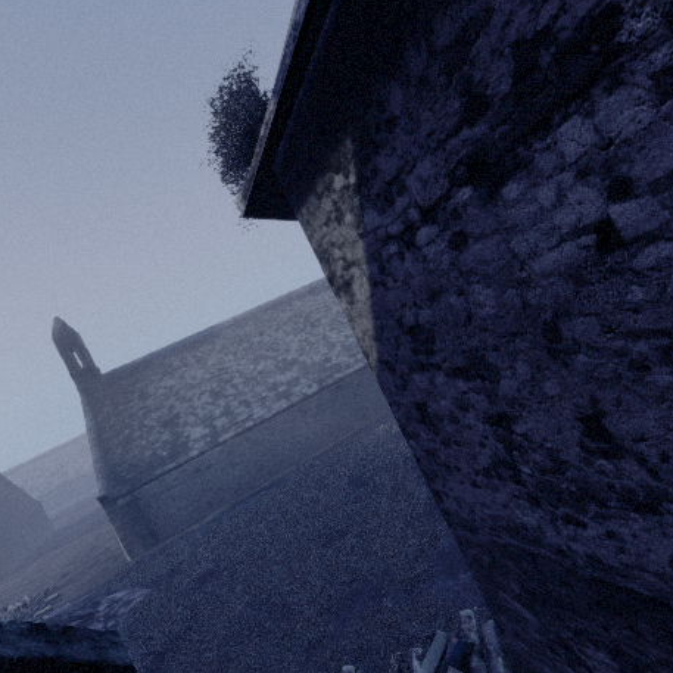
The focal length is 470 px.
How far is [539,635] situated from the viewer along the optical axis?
5054 mm

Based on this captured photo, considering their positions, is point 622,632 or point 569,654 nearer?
point 622,632

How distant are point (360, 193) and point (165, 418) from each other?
76.2 feet

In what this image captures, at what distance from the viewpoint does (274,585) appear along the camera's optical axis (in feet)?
36.0

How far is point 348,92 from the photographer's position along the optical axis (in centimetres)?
393

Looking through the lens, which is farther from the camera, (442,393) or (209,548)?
(209,548)

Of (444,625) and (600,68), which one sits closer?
(600,68)

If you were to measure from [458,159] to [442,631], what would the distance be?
7.05 m

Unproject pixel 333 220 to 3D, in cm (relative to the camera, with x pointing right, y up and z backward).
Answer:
(-3, 124, -514)

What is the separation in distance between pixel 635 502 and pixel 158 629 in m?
12.8

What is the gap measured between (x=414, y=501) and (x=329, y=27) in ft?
35.5

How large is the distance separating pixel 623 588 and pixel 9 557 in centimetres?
4405

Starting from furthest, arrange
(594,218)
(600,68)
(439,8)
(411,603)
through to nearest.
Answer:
(411,603) > (439,8) > (594,218) > (600,68)

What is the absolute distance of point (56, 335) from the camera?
2716cm

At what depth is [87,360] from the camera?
27.4 metres

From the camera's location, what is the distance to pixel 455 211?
11.1 feet

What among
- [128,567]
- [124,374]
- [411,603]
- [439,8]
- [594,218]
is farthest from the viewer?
[124,374]

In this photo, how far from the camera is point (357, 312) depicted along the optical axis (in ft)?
18.5

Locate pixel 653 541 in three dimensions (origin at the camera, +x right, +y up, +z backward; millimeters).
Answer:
(2114, -1374, -3067)

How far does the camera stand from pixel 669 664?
11.3ft

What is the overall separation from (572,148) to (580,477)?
2295 millimetres

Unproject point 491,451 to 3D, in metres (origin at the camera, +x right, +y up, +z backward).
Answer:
(1.44, -1.08, -4.32)

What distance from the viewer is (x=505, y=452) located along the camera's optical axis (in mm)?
4121
